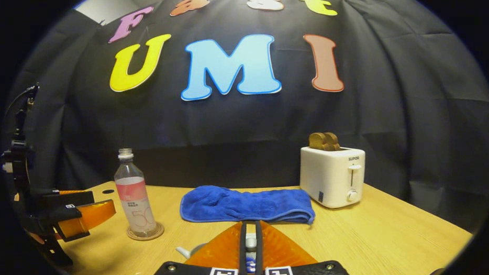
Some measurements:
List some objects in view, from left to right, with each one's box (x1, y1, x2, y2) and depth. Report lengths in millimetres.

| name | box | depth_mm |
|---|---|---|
| yellow letter u | [109, 34, 171, 92] | 510 |
| clear plastic bottle | [114, 148, 158, 238] | 241 |
| blue towel | [180, 185, 315, 224] | 419 |
| blue letter m | [181, 34, 281, 101] | 575 |
| white toaster | [300, 147, 365, 208] | 367 |

